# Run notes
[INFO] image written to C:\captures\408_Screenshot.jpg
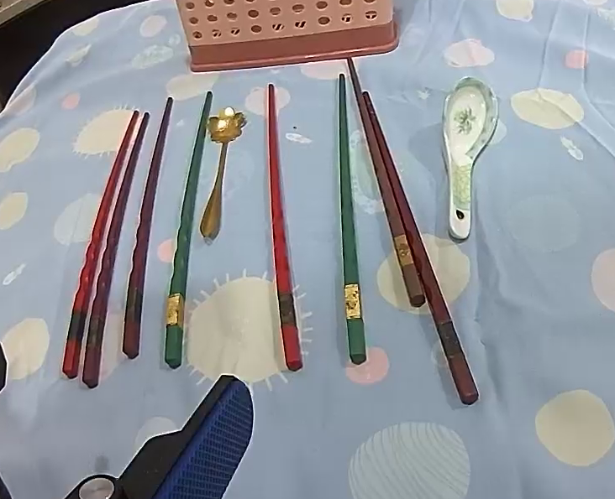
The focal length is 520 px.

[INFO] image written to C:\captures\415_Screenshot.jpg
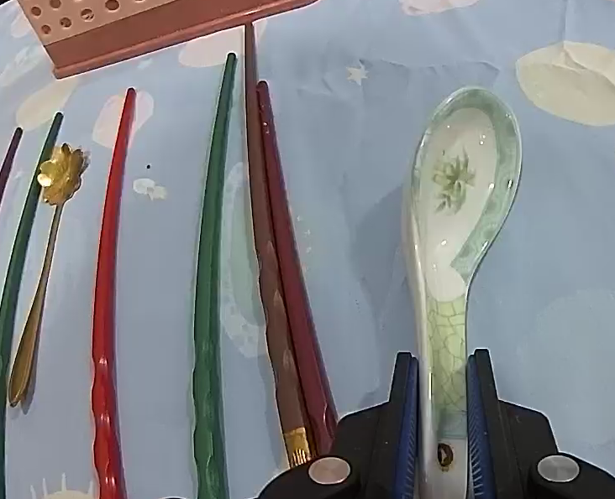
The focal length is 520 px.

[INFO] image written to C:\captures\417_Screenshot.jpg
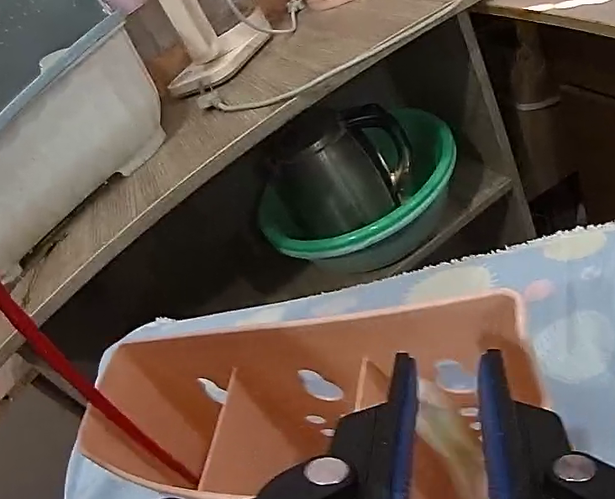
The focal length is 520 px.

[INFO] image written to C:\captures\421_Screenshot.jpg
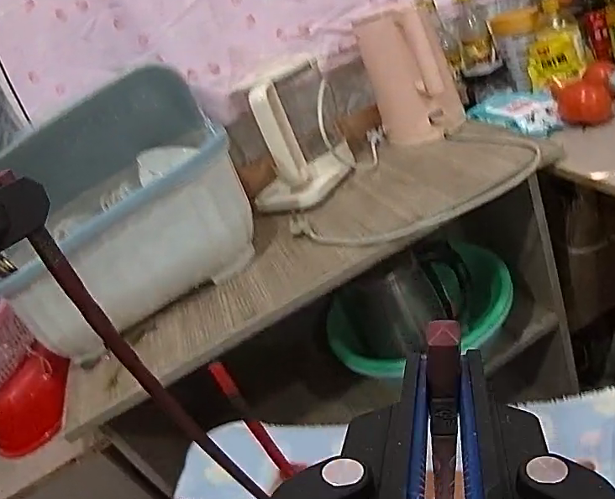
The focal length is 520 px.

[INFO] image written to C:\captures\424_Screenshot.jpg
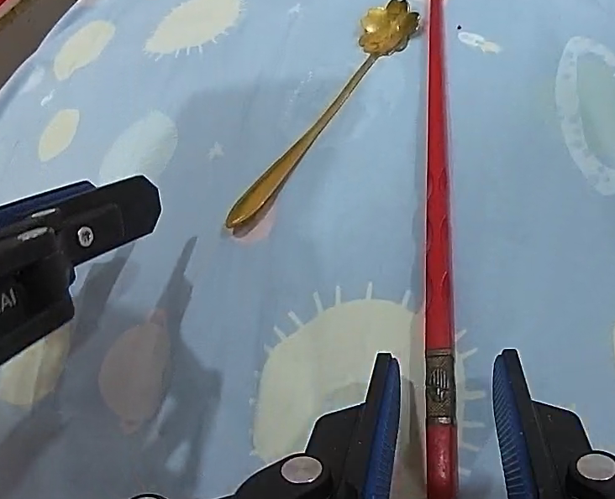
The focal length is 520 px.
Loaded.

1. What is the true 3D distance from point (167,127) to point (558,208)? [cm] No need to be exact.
Around 18 centimeters
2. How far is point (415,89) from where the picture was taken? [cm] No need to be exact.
Around 19 centimeters
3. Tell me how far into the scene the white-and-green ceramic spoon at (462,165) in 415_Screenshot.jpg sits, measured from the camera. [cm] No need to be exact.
Around 15 centimeters
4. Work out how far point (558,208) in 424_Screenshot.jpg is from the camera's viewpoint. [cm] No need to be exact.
Around 14 centimeters
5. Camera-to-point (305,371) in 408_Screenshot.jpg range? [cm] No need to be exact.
Around 23 centimeters
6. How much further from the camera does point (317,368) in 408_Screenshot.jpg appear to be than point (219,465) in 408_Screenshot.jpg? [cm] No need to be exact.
Around 13 centimeters
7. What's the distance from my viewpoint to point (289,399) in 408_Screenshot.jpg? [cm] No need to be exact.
Around 22 centimeters
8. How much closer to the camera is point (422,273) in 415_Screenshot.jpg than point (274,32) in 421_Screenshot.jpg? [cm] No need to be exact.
75 centimeters
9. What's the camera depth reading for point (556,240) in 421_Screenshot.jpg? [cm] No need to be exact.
Around 91 centimeters
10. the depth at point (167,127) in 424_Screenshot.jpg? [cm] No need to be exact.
Around 24 centimeters
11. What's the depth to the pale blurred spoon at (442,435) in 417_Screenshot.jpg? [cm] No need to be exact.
Around 19 centimeters
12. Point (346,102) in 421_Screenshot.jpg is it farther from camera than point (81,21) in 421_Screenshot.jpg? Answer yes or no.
Yes
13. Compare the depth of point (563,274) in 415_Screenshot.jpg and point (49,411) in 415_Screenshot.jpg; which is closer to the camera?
Point (563,274) in 415_Screenshot.jpg
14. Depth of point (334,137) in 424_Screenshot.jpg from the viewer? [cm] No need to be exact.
Around 19 centimeters
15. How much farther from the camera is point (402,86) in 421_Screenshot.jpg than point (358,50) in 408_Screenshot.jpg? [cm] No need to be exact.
43 centimeters
